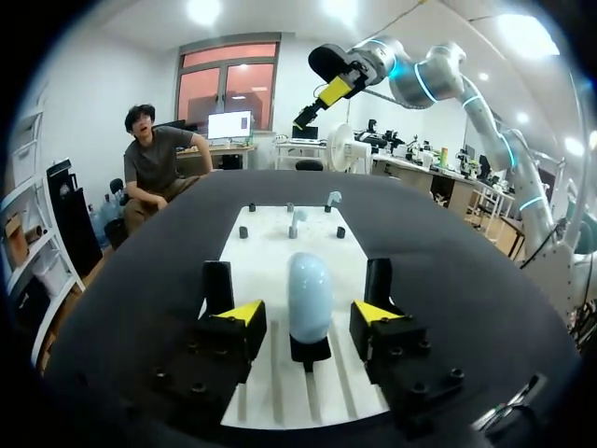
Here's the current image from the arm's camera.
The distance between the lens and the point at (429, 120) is 234.5 cm.
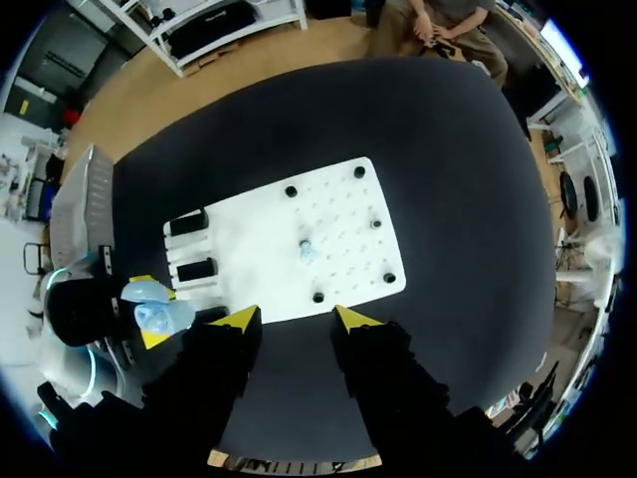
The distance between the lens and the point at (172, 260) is 25.6 cm.
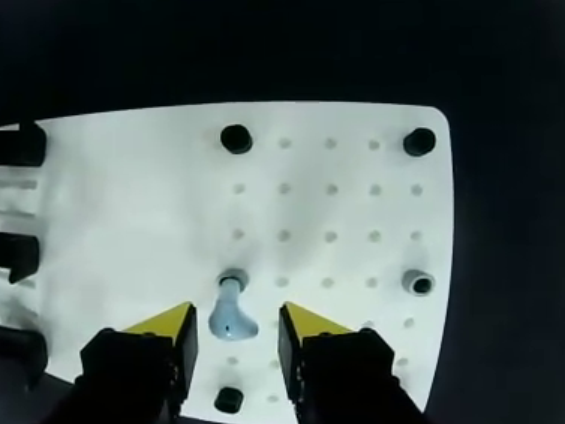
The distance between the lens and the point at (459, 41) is 14.1 cm.
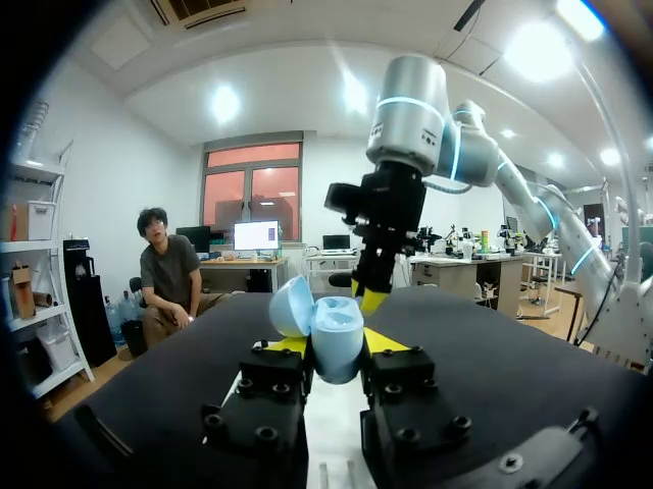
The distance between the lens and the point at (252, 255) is 224.7 cm.
